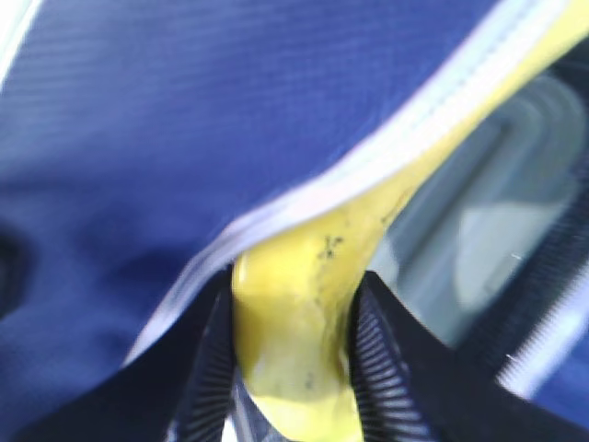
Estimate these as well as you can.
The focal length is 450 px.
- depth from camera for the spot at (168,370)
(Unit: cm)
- 7.4cm
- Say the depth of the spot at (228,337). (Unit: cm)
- 9.8cm
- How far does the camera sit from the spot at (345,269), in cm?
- 9.8cm
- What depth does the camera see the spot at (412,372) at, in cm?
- 7.3cm
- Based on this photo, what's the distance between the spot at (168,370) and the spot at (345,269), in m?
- 0.042m
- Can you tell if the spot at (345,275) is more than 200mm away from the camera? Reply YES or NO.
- NO
